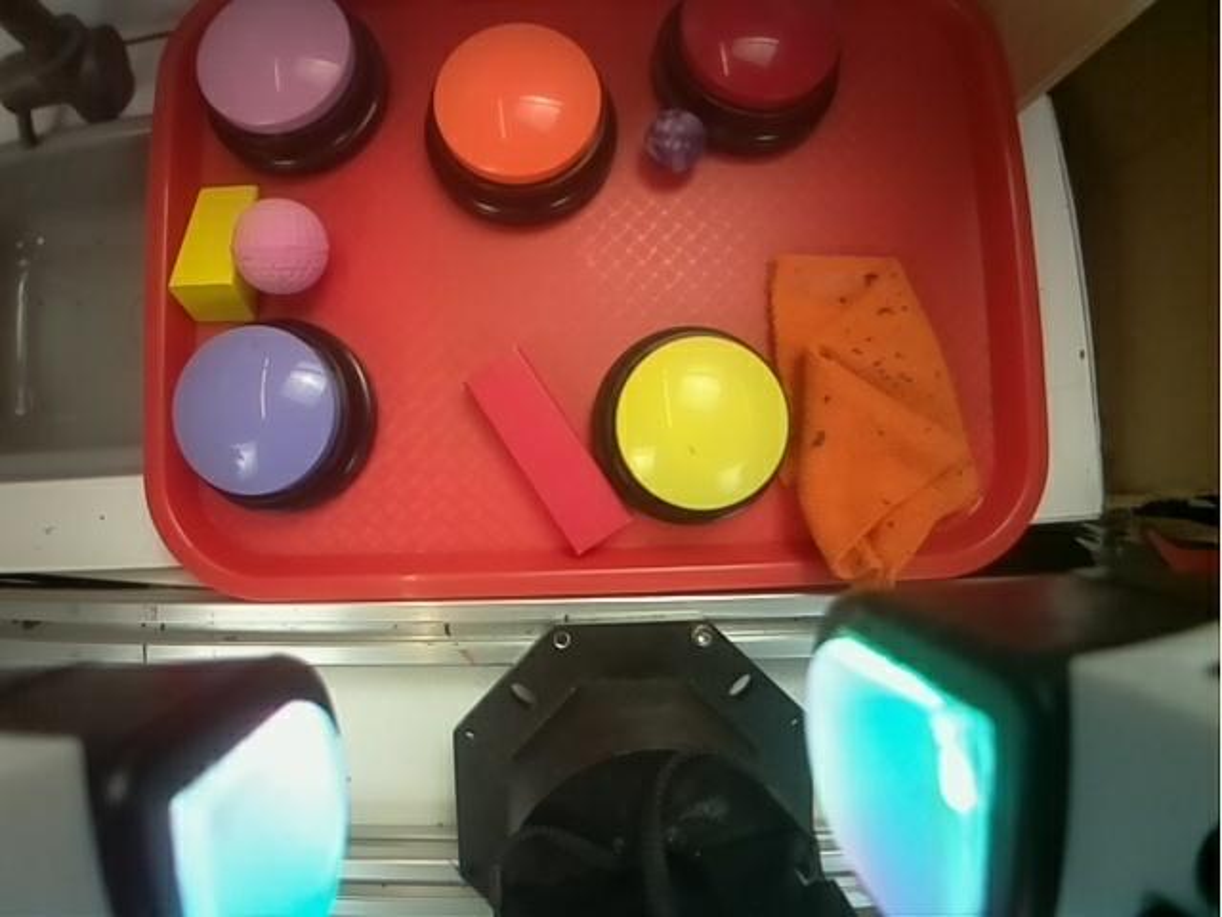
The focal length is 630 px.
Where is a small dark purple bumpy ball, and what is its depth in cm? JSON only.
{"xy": [676, 136], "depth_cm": 27.3}
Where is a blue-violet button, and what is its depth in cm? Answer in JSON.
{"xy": [260, 405], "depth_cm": 25.4}
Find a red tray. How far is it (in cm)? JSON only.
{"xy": [382, 566], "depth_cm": 28.4}
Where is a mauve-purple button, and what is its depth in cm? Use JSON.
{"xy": [279, 69], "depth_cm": 25.9}
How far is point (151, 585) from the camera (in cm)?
28.7
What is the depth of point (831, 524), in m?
0.260
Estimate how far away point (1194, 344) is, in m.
0.261
